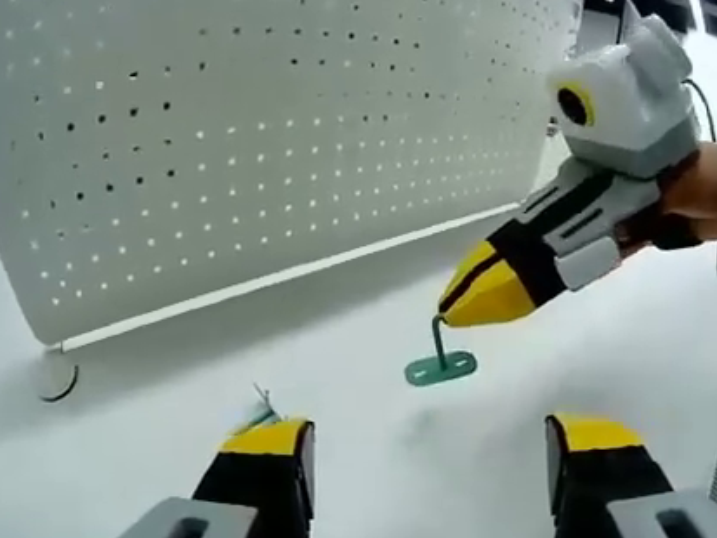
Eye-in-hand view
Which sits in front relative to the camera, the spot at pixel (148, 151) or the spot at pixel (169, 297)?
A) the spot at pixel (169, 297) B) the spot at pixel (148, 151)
B) the spot at pixel (148, 151)
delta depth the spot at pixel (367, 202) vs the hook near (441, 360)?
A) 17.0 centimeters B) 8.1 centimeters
A) 17.0 centimeters
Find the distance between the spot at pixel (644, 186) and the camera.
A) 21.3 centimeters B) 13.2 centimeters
B) 13.2 centimeters
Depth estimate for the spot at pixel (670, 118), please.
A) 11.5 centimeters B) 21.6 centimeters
A) 11.5 centimeters
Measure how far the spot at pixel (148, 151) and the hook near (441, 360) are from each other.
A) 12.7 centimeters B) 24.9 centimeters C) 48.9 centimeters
B) 24.9 centimeters
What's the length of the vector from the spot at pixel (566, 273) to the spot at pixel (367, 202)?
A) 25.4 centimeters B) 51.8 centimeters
A) 25.4 centimeters
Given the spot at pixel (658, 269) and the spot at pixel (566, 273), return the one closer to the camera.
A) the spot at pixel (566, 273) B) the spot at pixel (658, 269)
A) the spot at pixel (566, 273)
